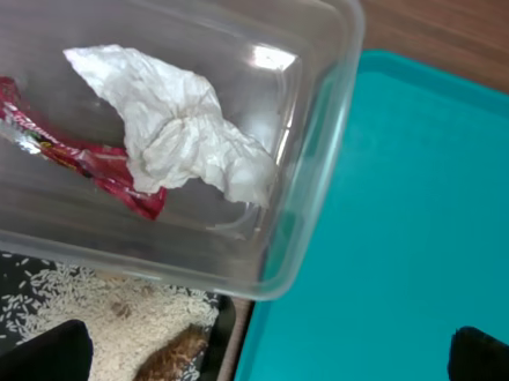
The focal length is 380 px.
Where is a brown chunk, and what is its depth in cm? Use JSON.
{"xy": [169, 360], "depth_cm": 30.4}
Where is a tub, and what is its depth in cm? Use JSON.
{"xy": [304, 198], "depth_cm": 22.8}
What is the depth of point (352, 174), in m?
0.33
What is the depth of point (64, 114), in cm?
28.8
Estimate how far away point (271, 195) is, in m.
0.31
